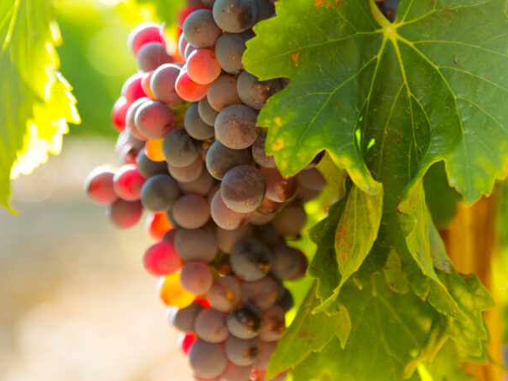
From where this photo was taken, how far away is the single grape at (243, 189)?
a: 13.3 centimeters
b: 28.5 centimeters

b

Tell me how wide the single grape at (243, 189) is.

1.5 centimeters

